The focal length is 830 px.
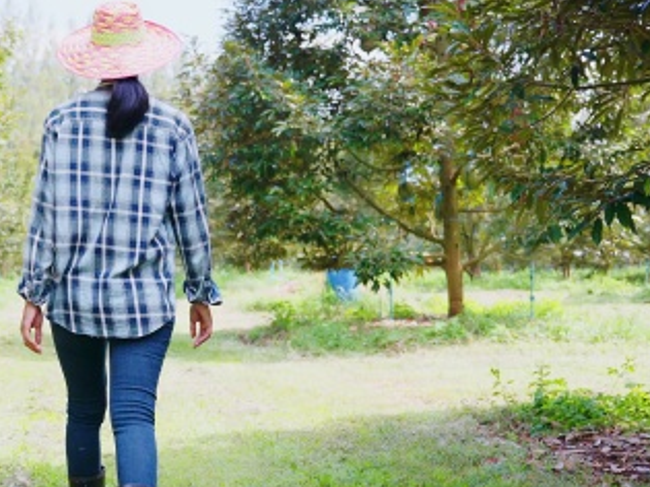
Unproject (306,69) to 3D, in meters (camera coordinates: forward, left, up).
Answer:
(12.53, 0.31, 2.58)

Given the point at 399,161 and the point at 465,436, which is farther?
the point at 399,161

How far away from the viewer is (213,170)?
12.2 metres

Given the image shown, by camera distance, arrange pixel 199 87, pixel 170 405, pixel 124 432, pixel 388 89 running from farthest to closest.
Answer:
pixel 199 87 → pixel 388 89 → pixel 170 405 → pixel 124 432

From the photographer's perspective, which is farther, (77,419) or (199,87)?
(199,87)

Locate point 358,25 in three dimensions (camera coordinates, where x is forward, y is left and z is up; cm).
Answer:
(1201, -42, 305)

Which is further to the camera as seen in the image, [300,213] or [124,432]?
[300,213]

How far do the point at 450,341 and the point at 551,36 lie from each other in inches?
263

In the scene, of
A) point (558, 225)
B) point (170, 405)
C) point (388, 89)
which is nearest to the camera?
point (558, 225)

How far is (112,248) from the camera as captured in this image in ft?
8.97

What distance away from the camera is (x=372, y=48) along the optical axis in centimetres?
1222

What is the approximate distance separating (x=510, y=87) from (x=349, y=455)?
6.94 feet

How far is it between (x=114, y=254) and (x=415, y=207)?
10.9 meters

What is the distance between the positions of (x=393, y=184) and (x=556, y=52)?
9.00 metres

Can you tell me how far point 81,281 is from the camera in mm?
2703

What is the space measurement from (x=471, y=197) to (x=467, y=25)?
867cm

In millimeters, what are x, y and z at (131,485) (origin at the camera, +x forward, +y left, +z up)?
(2651, 640, -804)

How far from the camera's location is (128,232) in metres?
2.76

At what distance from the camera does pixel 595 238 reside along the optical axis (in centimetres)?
411

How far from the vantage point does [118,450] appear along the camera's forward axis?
2.73 metres

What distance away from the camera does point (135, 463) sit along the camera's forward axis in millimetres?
2692

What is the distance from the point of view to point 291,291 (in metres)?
23.2

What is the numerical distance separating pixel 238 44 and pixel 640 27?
27.4 feet
